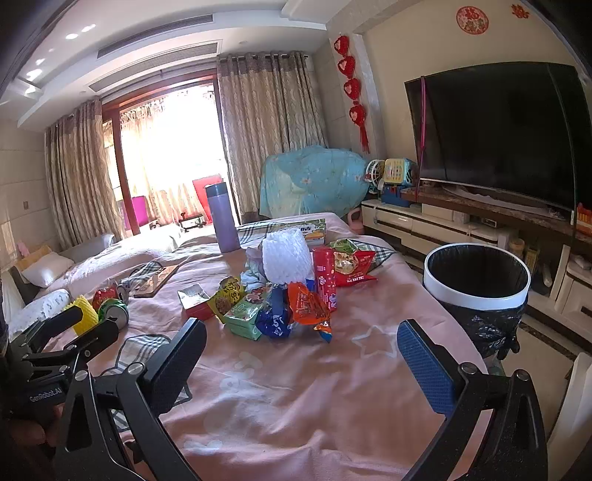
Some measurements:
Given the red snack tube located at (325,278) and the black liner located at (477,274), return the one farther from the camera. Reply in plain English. Of the red snack tube located at (325,278) and the black liner located at (477,274), the one with the larger depth is the black liner.
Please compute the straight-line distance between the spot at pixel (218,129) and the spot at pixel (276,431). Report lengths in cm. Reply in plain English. The spot at pixel (276,431) lies at a distance from the spot at pixel (218,129) of about 260.9 cm.
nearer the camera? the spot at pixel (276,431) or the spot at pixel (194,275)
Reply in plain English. Between the spot at pixel (276,431) and the spot at pixel (194,275), the lens is nearest to the spot at pixel (276,431).
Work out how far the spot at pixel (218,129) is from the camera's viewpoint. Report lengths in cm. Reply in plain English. The scene depth at the spot at pixel (218,129) is 210.3 cm.
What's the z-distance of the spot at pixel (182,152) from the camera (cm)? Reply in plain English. In this image, the depth of the spot at pixel (182,152) is roughly 264.9 cm.
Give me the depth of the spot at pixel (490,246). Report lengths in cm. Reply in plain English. Along the camera's viewing axis, the spot at pixel (490,246) is 32.1 cm out.
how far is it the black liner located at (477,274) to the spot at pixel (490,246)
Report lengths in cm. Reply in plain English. Taking depth into account, the black liner located at (477,274) and the spot at pixel (490,246) are 6.0 cm apart.
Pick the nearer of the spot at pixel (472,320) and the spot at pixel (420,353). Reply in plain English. Out of the spot at pixel (472,320) and the spot at pixel (420,353), closest to the camera is the spot at pixel (420,353).
